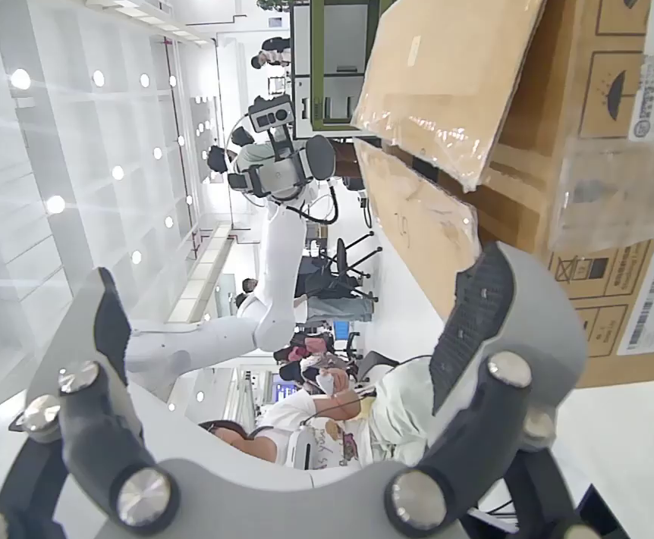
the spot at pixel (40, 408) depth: 7.4 cm
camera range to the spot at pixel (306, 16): 166.2 cm
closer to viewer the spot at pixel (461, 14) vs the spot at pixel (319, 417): the spot at pixel (461, 14)
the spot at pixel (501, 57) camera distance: 15.2 cm
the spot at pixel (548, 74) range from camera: 14.7 cm
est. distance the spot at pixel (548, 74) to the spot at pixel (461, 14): 7.3 cm
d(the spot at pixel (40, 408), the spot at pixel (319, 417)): 123.1 cm
